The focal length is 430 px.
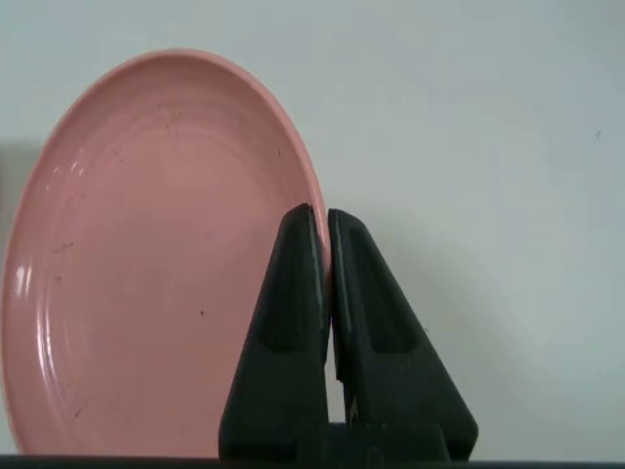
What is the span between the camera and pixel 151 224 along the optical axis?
0.573 ft

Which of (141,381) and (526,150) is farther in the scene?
(526,150)

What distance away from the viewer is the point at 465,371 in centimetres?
27.4

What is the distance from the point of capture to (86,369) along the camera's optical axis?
0.586ft

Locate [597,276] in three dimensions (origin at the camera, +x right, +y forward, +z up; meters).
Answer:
(0.182, 0.284, -0.027)

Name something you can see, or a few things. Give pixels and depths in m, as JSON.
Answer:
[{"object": "pink plate", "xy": [147, 261], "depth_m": 0.174}]

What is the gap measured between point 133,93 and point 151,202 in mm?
45

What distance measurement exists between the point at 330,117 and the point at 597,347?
238mm

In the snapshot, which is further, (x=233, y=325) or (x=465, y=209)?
(x=465, y=209)

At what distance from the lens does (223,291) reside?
0.155 metres

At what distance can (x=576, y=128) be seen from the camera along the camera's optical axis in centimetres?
32.1

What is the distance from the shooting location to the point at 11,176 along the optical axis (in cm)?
34.3

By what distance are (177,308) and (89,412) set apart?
2.41 inches

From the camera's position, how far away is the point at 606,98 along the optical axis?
0.331m

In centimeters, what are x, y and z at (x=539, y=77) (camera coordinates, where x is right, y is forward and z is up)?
(17.6, 34.1, 12.2)

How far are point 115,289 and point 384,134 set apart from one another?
8.73 inches

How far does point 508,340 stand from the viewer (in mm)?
285

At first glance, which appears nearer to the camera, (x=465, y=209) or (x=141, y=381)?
(x=141, y=381)
